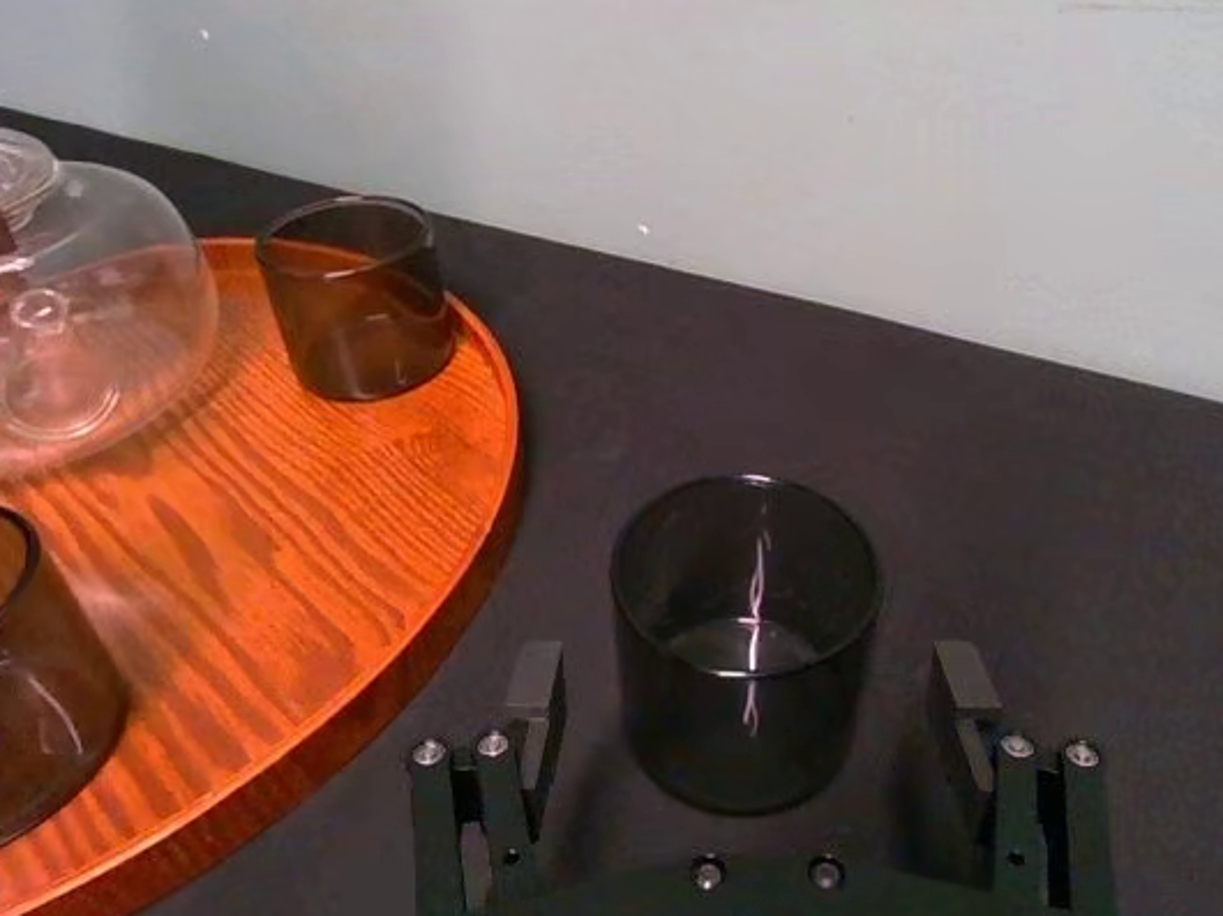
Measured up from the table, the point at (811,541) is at 4.3 cm.
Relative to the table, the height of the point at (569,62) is 9.3 cm.
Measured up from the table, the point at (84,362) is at 4.8 cm.
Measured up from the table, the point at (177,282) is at 5.2 cm.
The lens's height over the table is 22.1 cm.
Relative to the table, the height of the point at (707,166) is 5.5 cm.
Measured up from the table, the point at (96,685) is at 2.1 cm.
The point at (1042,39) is 12.9 cm above the table.
